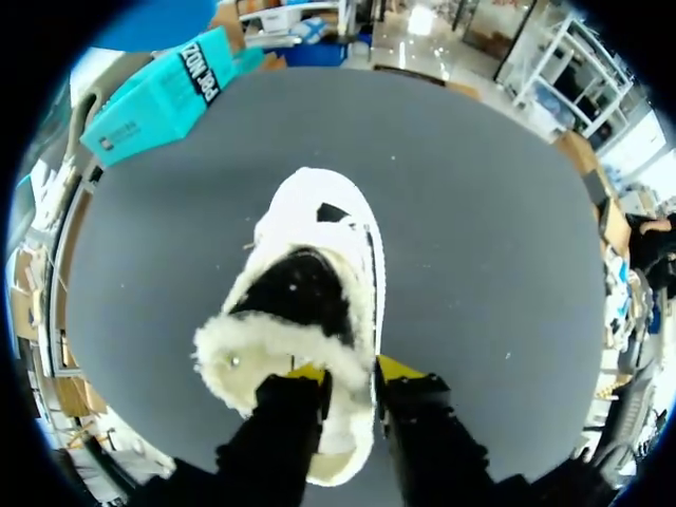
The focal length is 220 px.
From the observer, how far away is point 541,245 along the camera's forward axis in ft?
0.72

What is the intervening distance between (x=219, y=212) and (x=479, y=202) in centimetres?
30.1

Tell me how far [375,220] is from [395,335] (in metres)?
0.11

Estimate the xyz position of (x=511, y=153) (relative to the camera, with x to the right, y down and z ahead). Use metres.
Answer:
(0.263, -0.192, 0.256)

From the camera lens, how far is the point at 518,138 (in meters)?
0.27

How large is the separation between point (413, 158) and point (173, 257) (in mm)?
307

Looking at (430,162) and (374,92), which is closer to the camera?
(430,162)

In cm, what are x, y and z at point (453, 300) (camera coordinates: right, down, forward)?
(9.8, 2.9, 19.7)

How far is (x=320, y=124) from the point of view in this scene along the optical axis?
24.3 centimetres

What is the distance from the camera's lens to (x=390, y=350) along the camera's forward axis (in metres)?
0.18

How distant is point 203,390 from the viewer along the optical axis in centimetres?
16.6

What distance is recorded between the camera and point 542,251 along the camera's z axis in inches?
8.52

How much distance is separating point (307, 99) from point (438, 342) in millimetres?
365

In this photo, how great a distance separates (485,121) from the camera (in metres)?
0.27

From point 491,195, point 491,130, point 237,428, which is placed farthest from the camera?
point 491,130

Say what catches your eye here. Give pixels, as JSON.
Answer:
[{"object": "shoebox", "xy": [158, 95]}, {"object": "shoe", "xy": [317, 254]}]

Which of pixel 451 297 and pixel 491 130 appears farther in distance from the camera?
pixel 491 130

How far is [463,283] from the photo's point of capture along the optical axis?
20.1 centimetres
